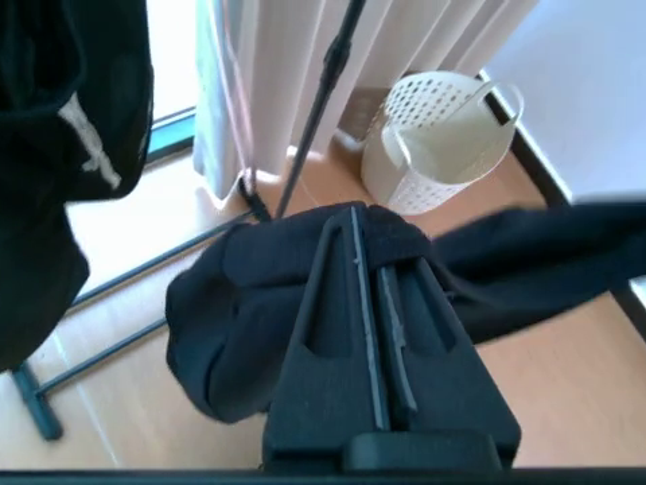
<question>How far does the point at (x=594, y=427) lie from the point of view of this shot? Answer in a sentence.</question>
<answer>The depth of the point at (x=594, y=427) is 1.411 metres.</answer>
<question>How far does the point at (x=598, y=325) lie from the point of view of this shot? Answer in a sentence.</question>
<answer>The depth of the point at (x=598, y=325) is 1.556 metres.</answer>
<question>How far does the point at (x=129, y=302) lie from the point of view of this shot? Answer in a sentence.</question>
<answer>The depth of the point at (x=129, y=302) is 1.220 metres.</answer>
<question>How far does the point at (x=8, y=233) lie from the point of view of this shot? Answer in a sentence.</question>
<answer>The depth of the point at (x=8, y=233) is 0.394 metres.</answer>
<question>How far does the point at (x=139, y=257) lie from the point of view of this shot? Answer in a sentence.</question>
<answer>The depth of the point at (x=139, y=257) is 1.258 metres.</answer>
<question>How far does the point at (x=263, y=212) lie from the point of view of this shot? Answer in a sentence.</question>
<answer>The depth of the point at (x=263, y=212) is 1.368 metres.</answer>
